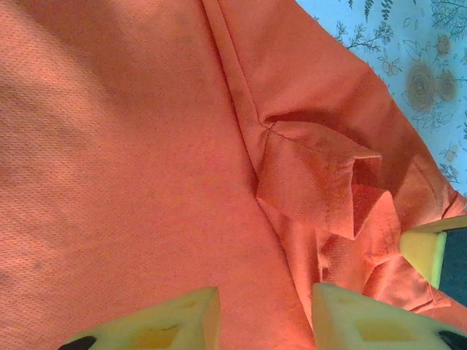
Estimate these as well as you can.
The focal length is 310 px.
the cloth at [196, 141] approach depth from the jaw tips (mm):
105
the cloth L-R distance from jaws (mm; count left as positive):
+39
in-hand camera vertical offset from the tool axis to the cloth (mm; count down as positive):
-16
